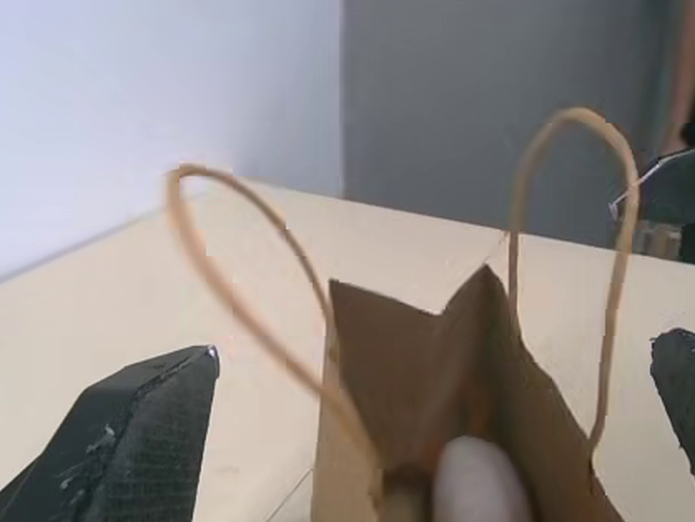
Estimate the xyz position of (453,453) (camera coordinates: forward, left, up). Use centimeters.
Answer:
(30.5, -5.1, -9.2)

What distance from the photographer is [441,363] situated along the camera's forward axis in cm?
30.0

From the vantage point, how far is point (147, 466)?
73 millimetres

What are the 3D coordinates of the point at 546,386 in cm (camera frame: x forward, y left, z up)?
(24.8, -7.8, -4.9)

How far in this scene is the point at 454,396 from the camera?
12.19 inches

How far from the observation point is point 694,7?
0.89 m

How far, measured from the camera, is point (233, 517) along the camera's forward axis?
1.152ft

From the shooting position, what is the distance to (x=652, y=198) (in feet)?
0.78

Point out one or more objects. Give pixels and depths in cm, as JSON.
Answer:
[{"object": "white egg", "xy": [479, 497], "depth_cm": 28.0}]

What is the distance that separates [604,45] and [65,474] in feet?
3.26

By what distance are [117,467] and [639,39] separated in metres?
1.01

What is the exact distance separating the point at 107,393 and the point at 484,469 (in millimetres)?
246

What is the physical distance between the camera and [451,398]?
310mm

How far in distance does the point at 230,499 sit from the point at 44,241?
0.40 m

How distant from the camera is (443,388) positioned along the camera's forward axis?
0.31 m
